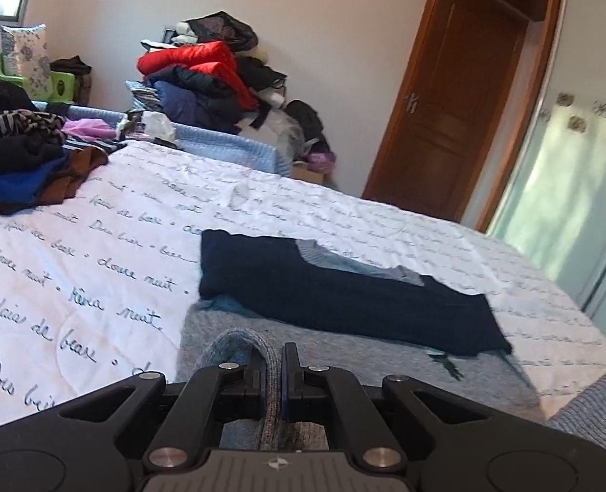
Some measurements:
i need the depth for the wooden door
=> Looks like 99.5 in.
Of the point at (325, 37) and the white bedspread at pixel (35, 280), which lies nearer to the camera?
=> the white bedspread at pixel (35, 280)
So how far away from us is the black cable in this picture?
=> I can't find the black cable in this picture.
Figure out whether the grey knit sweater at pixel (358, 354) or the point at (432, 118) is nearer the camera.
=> It looks like the grey knit sweater at pixel (358, 354) is nearer.
